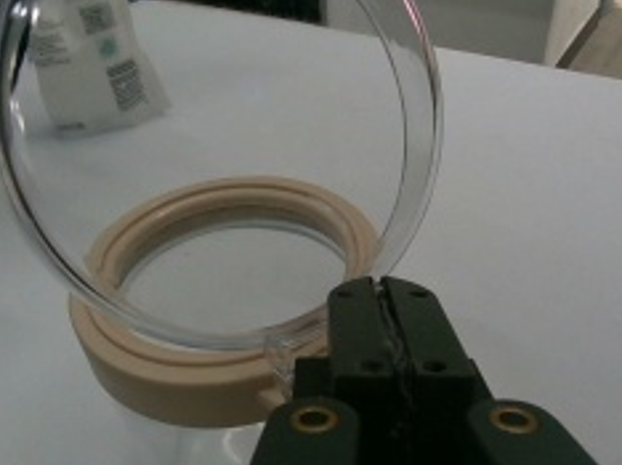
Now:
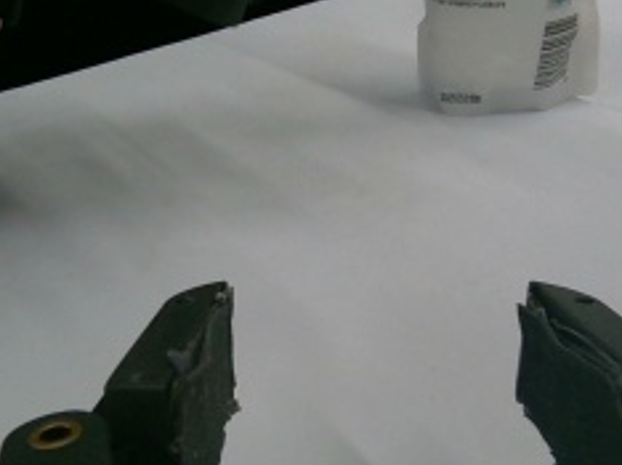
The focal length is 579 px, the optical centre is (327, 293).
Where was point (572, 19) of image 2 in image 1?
[128, 62]
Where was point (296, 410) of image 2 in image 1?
out of view
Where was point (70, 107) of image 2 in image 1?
out of view
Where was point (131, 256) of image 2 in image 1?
out of view
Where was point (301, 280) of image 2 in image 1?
out of view
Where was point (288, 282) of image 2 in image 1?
out of view
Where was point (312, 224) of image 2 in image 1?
out of view
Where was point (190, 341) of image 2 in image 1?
on the gripper
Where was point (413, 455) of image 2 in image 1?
out of view
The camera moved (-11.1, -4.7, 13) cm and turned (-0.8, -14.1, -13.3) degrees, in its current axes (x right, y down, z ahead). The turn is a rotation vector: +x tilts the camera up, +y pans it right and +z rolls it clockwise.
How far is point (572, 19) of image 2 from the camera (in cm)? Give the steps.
Same point in image 1: (128, 62)
Lens distortion: small
With the camera's turn undone = (128, 62) rotated by (0.8, 14.1, 13.3) degrees = (332, 40)
Shift in x = 332 − 572 = -240 px
Pixels from centre = 332 − 327 = 5 px
Depth = (focal length × move right − pixels from centre × move ahead) ÷ shift = (579 × (-11.1) − 5 × 13) ÷ (-240) = (-6426.9 − 65) ÷ (-240) = -6491.9 ÷ (-240) = 27.0 cm
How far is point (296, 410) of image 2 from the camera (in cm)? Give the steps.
Same point in image 1: out of view, so can't triangulate
Depth ≈ 17.2 cm
